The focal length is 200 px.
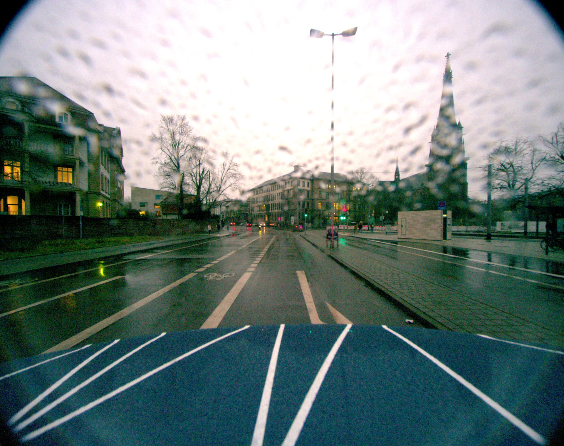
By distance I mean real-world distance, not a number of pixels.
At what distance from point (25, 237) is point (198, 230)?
57.2 feet

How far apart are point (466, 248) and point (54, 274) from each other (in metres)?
21.3

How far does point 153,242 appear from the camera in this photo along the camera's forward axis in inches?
681

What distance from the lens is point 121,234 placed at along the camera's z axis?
75.9 ft

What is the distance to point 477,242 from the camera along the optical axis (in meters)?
17.3

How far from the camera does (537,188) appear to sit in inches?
1529

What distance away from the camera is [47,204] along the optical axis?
27.6 m

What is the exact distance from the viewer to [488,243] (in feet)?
54.1

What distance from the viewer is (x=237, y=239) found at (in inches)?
884

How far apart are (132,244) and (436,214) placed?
25922 mm

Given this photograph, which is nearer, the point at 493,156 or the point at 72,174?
the point at 72,174

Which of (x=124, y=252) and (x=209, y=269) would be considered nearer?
(x=209, y=269)

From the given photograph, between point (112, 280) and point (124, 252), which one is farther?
point (124, 252)

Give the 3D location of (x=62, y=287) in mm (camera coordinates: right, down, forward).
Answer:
(-6409, 1810, 5755)

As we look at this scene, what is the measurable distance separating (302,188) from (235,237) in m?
57.7

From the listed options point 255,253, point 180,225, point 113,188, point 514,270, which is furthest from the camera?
point 113,188

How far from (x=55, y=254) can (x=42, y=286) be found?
22.4 ft

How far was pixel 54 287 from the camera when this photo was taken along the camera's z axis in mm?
5726

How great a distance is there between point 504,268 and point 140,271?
45.7ft

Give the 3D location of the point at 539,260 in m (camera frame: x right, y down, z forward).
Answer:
(11.49, 1.58, 8.89)

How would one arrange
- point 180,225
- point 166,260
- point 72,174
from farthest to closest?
point 72,174 > point 180,225 > point 166,260

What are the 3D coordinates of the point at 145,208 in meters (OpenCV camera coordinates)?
(-53.10, -6.30, 76.53)

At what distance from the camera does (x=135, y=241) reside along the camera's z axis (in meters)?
17.1
